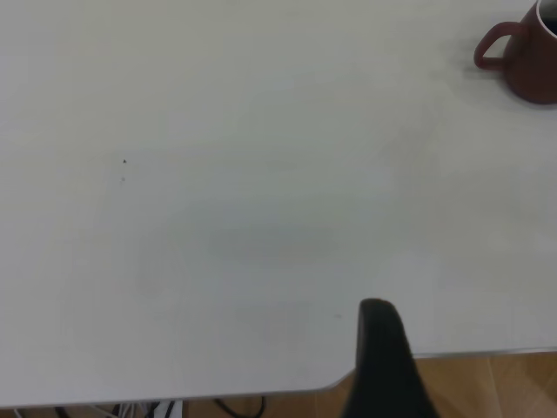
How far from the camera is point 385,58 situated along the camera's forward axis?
593 millimetres

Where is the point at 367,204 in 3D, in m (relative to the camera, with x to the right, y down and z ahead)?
(0.081, -0.011, 0.516)

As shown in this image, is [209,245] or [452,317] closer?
[452,317]

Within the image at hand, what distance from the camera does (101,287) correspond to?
1.591 feet

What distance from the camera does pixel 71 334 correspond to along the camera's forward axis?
0.467m

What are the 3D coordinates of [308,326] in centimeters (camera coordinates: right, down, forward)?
(2.1, 9.7, 46.6)

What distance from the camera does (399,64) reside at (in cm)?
58.9

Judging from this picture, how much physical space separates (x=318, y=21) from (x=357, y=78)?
93 mm

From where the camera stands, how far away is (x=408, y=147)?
54.3 cm

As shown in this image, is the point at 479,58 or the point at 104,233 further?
the point at 479,58

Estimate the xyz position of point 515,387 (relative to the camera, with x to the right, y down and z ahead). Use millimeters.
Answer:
(626, 466, 1458)

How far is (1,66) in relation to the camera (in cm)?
59.7

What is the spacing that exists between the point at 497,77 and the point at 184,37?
1.144 feet

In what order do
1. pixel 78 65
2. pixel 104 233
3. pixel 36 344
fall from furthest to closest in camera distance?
pixel 78 65 → pixel 104 233 → pixel 36 344

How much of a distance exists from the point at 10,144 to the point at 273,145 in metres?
0.270

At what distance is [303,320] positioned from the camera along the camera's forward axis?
46.8 cm

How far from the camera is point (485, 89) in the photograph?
572mm

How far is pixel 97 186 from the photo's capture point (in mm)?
529

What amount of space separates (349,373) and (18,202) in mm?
353

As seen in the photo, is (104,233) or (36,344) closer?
(36,344)

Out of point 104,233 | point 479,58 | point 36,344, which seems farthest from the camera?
point 479,58

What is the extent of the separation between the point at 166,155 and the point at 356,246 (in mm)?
213

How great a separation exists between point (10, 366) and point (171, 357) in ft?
0.447
